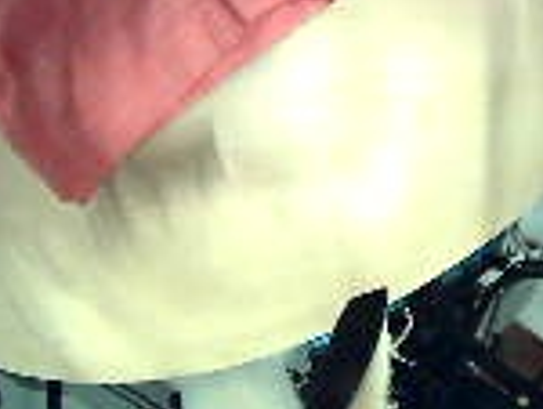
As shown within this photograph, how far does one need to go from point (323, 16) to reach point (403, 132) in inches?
3.20

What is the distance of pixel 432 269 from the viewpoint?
0.216m

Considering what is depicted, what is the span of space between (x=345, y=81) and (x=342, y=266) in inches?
4.53

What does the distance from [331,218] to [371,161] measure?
0.130ft

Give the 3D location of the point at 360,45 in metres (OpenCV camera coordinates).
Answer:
(0.042, -0.075, 0.112)

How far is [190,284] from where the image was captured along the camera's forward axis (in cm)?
15.4

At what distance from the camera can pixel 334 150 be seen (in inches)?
5.36

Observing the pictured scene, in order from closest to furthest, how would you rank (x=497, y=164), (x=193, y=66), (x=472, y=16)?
(x=193, y=66) → (x=472, y=16) → (x=497, y=164)

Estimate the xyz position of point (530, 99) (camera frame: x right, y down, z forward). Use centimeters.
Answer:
(23.4, -7.7, 16.6)

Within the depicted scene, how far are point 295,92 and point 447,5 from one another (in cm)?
11.2

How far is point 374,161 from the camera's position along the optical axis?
0.146m

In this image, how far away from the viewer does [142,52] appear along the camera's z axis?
8.9 cm

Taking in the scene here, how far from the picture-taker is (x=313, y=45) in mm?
107

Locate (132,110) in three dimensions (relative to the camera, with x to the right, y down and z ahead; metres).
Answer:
(-0.054, -0.032, 0.097)

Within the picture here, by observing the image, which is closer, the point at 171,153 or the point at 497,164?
the point at 171,153

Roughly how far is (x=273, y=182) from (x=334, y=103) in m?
0.049

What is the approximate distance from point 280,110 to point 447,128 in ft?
0.376

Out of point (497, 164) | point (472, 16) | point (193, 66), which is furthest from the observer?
point (497, 164)

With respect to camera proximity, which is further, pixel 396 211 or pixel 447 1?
pixel 396 211

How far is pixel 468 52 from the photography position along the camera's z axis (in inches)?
5.02

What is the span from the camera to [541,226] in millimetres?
279

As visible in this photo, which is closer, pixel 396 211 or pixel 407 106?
pixel 407 106

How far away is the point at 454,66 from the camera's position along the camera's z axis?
5.12 inches
